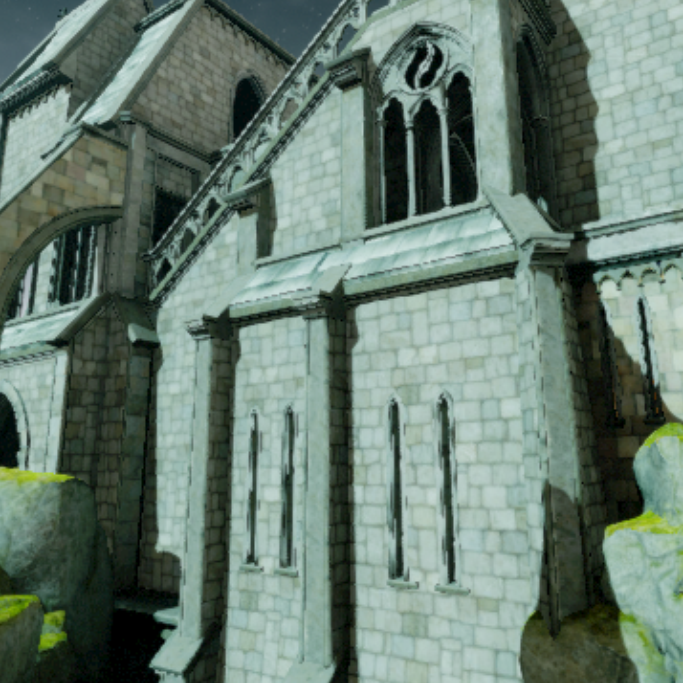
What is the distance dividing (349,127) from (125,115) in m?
8.15

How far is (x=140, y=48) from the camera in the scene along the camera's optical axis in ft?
71.7

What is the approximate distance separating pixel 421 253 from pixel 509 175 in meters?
2.12

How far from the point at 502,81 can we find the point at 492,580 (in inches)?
341

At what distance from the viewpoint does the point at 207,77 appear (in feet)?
69.2

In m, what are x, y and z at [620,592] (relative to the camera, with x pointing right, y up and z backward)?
(3.74, -3.32, -8.07)

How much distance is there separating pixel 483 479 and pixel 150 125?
1466 centimetres

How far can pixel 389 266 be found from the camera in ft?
36.4

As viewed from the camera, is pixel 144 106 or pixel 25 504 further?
pixel 144 106

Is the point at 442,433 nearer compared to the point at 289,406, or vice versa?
the point at 442,433

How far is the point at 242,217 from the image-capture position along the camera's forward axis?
1491 cm

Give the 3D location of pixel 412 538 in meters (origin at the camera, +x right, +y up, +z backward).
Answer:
(1.20, -3.22, -10.19)

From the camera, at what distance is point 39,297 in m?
19.8

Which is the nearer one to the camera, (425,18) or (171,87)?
(425,18)

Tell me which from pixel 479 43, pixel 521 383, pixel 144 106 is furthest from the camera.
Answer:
pixel 144 106

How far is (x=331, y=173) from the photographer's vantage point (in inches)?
547

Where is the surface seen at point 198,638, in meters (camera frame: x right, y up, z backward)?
(-2.64, -5.53, -12.06)

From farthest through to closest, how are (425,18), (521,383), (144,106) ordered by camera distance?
(144,106), (425,18), (521,383)

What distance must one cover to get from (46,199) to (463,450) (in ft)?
40.7

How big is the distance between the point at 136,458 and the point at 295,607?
670 cm

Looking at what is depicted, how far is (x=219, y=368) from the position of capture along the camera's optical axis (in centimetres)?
1320

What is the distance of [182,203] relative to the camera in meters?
19.7

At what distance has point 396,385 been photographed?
10799 millimetres
